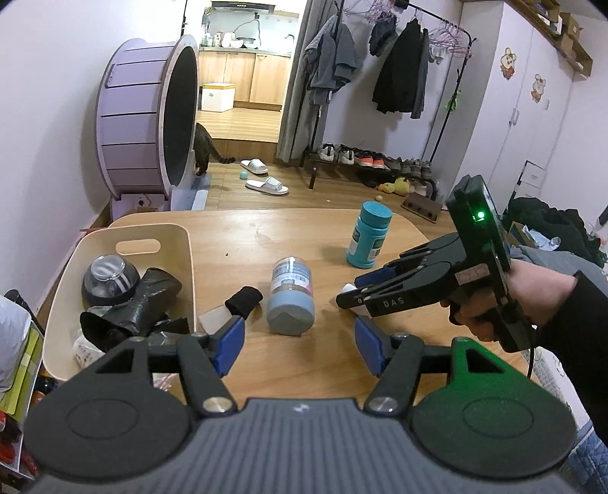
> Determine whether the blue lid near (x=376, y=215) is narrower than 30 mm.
No
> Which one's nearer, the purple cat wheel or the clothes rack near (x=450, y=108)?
purple cat wheel
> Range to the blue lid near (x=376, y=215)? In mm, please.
366
